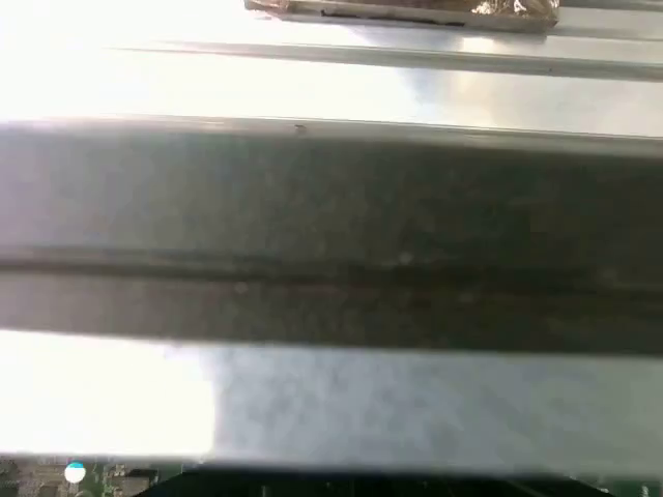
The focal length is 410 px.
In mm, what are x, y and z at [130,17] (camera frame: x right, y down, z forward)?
(-102, -121, 208)

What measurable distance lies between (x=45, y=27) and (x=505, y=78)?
0.780ft

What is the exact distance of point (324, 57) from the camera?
210mm

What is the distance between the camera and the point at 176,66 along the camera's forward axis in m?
0.208

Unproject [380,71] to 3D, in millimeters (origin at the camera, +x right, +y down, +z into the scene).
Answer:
(27, -93, 210)

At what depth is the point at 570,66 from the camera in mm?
213

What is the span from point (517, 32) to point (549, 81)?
1.20 inches

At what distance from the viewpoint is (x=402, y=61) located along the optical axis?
0.695 feet

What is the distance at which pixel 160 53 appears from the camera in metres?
0.209

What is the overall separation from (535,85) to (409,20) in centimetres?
7.4

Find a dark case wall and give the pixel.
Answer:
[332,229]

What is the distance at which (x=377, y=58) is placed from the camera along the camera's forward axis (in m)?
0.211

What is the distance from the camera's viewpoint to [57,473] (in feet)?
0.532

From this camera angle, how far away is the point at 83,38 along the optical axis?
20.8 cm
